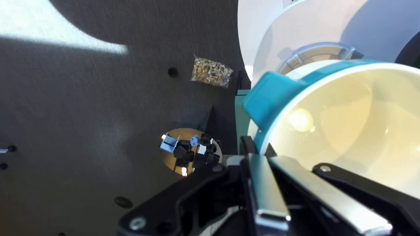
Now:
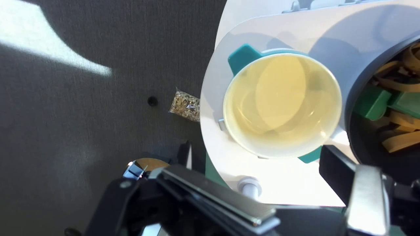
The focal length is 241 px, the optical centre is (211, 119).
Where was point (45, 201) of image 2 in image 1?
[92, 176]
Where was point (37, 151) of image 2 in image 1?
[75, 134]
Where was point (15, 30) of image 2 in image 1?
[26, 22]
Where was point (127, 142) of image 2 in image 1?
[155, 114]
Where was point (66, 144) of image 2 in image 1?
[100, 125]
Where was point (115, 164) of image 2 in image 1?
[148, 137]
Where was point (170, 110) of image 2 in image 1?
[192, 79]
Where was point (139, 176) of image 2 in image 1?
[175, 146]
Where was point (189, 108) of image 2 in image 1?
[210, 74]
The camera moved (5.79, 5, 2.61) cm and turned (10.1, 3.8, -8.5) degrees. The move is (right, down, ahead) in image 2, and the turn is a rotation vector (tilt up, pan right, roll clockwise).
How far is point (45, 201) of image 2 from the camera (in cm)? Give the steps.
Match in image 1: (92, 176)
Lens distortion: small
Corrected for the turn = (92, 176) rotated by (-10.1, -3.8, 8.5) degrees = (53, 205)
Disparity in x = 53 - 45 = 8 px, too small to triangulate
Estimated depth ~ 225.1 cm
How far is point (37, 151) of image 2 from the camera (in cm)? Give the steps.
Match in image 1: (75, 134)
Lens distortion: small
Corrected for the turn = (75, 134) rotated by (-10.1, -3.8, 8.5) degrees = (46, 156)
Disparity in x = 46 - 37 = 9 px, too small to triangulate
Estimated depth ~ 203.8 cm
